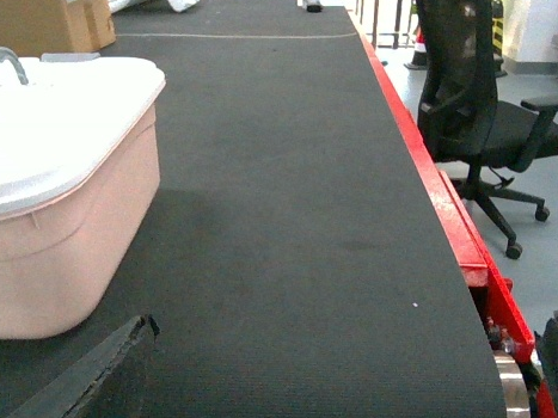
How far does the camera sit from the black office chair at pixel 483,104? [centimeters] 163.0 centimeters
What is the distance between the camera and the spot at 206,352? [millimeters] 387 millimeters
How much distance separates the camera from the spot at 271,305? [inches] 17.0 inches
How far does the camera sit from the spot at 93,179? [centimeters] 37.5 centimeters
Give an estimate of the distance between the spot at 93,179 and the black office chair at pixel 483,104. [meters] 1.552 meters
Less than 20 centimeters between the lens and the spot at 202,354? no
